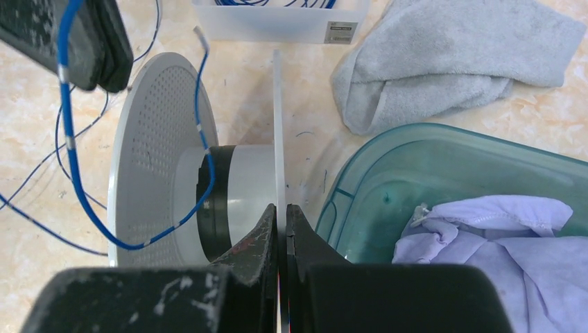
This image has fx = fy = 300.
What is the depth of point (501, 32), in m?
0.319
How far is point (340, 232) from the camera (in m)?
0.228
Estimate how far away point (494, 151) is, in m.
0.235
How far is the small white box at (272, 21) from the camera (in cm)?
30.4
